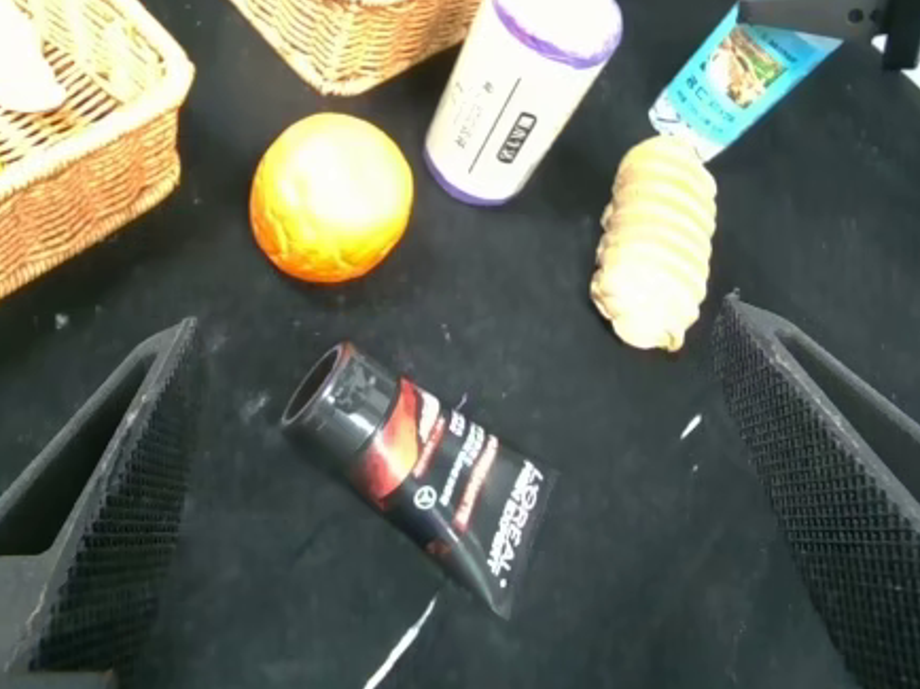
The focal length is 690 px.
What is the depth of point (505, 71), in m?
0.316
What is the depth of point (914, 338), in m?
0.478
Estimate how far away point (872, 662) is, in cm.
9.2
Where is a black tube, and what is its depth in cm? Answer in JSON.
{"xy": [444, 478], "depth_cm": 28.5}
